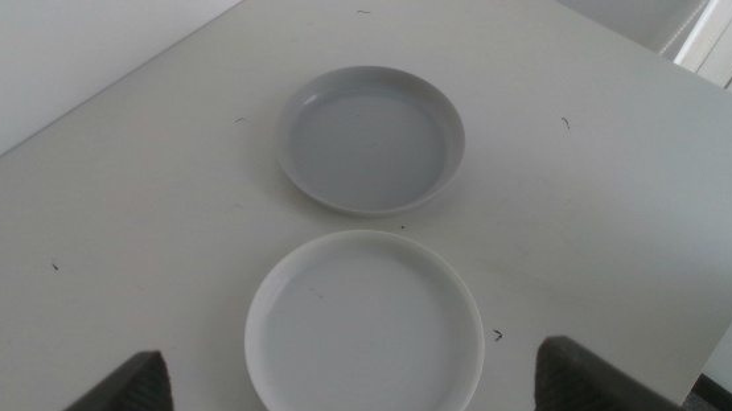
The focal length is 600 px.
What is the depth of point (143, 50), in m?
0.666
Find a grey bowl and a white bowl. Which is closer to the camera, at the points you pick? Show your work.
Grey bowl: at (371, 138), depth ~ 63.7 cm
White bowl: at (365, 338), depth ~ 49.1 cm
Comparison: 49.1 < 63.7
Closer to the camera: white bowl
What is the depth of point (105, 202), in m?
0.583
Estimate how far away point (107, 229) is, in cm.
56.4
